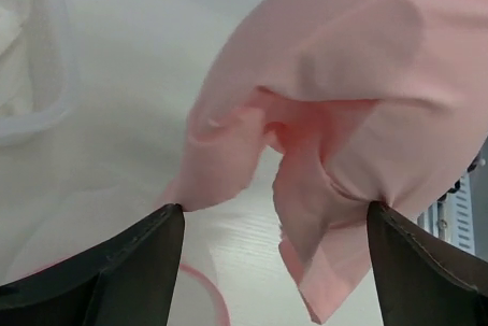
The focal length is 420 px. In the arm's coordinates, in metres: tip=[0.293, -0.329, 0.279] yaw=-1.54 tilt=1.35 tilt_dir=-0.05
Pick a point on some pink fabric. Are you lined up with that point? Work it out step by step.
Pink fabric: at (369, 69)
Where the gripper would land if lowered straight down: (171, 307)
Error right in the picture ≈ 0.008 m
Error up in the picture ≈ 0.026 m
Picture right, in the arm's axes = (cos(yaw), sin(yaw)) = (cos(-1.54), sin(-1.54)) = (0.031, -1.000)
Picture up, in the arm's axes = (-sin(yaw), cos(yaw)) = (1.000, 0.031)
Move = error right × picture right + error up × picture up = 0.008 × (0.031, -1.000) + 0.026 × (1.000, 0.031) = (0.026, -0.007) m
New position = tip + move = (0.293, -0.329) + (0.026, -0.007) = (0.319, -0.336) m
Distance to move = √(0.026² + (-0.007)²) = 0.027 m
Lined up (within 0.02 m)? 0.027 ≥ 0.02, so no
